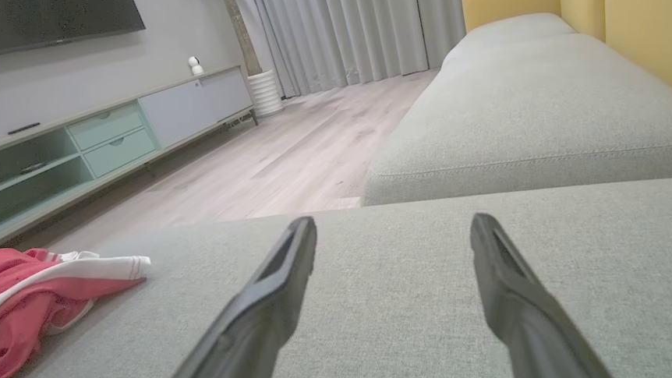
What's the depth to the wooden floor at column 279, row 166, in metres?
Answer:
2.07 m.
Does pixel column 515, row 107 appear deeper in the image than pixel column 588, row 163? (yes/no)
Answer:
Yes.
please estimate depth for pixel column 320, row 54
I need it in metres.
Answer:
4.07 m.
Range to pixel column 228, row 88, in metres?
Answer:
3.09 m.
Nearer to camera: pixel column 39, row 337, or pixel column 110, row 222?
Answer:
Pixel column 39, row 337.
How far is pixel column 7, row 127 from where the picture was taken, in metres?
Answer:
2.15 m.
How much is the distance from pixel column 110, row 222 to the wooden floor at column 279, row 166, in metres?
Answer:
0.85 m.
